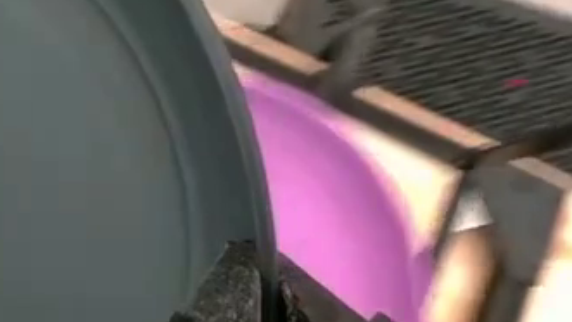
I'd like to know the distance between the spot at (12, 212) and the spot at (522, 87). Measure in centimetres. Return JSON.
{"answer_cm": 66.2}
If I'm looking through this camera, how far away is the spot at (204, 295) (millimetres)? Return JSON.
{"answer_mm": 80}
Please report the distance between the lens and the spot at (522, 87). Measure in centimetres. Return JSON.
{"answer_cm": 69.2}
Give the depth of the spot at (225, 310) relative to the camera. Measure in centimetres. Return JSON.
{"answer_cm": 7.5}
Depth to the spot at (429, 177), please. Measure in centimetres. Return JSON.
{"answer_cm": 30.0}
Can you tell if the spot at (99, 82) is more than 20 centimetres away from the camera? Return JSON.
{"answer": false}
